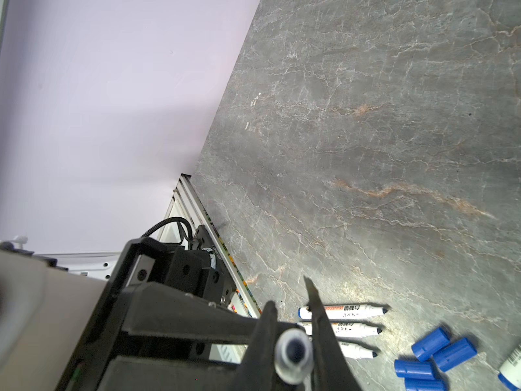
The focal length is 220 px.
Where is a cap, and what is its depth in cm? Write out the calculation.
Location: (461, 351)
Opposite edges: (436, 364), (472, 345)
Span in pixels = √((472 − 436)² + (364 − 345)²) = 41 px
Real span ≈ 3.5 cm
Depth = focal length × real span ÷ span in pixels = 220 × 3.5 ÷ 41 = 18.8 cm
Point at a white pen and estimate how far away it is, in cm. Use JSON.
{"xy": [350, 311], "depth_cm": 25.9}
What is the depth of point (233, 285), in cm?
43.0
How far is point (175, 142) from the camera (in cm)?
61.3
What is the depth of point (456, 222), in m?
0.22
